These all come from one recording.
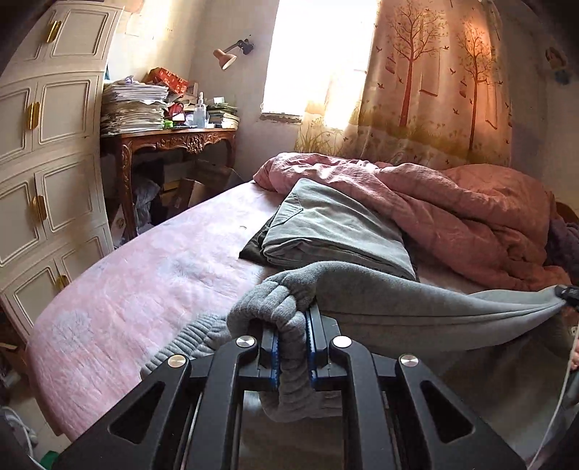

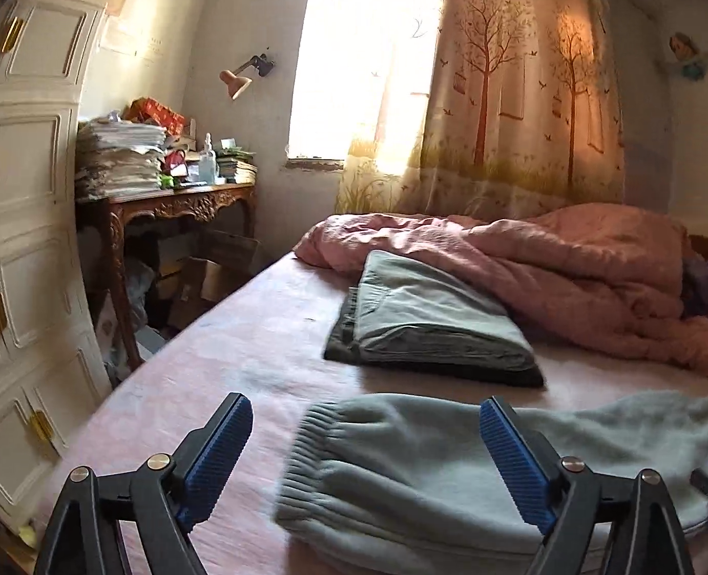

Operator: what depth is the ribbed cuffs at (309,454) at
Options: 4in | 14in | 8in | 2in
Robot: 8in
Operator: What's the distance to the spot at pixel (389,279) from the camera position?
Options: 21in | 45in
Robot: 21in
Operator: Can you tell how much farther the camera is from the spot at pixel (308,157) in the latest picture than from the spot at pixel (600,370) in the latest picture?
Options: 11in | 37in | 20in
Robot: 37in
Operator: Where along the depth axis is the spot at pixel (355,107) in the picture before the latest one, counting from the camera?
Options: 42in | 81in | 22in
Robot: 42in
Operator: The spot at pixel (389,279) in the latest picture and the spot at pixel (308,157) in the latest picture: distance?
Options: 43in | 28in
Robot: 43in
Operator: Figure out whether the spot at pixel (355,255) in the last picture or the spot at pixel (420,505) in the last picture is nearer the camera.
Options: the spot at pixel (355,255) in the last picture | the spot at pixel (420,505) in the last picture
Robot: the spot at pixel (420,505) in the last picture
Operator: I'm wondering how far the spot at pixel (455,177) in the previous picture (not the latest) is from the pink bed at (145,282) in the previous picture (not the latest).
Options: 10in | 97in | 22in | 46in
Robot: 46in
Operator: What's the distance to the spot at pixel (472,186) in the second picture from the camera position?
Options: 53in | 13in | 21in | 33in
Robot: 53in
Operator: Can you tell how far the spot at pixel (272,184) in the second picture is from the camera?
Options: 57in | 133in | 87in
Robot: 57in
